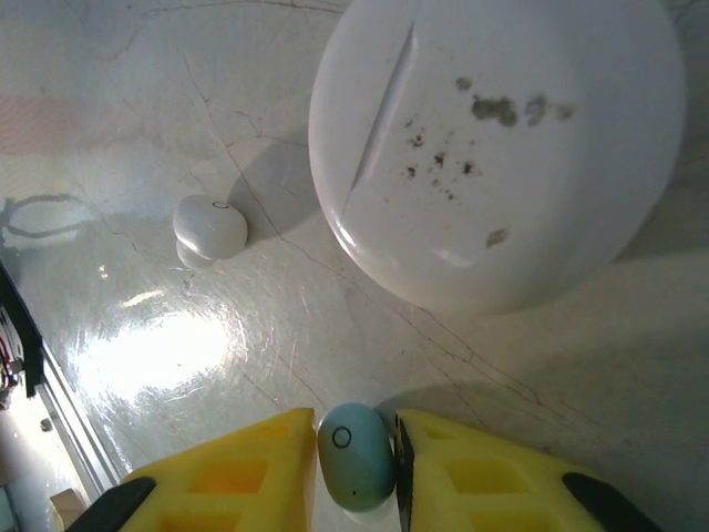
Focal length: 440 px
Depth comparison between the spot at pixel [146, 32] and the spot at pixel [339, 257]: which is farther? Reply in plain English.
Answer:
The spot at pixel [146, 32] is farther.
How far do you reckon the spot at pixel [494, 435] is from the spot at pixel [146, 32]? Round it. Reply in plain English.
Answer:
My estimate is 14 cm.
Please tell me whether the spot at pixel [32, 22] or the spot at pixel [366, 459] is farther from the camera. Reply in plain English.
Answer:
The spot at pixel [32, 22] is deeper.
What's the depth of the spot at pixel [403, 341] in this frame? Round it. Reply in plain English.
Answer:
I'd say 9 cm.
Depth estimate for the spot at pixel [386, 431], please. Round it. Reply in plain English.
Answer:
Looks like 9 cm.
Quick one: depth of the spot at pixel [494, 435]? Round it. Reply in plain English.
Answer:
Roughly 8 cm from the viewpoint.
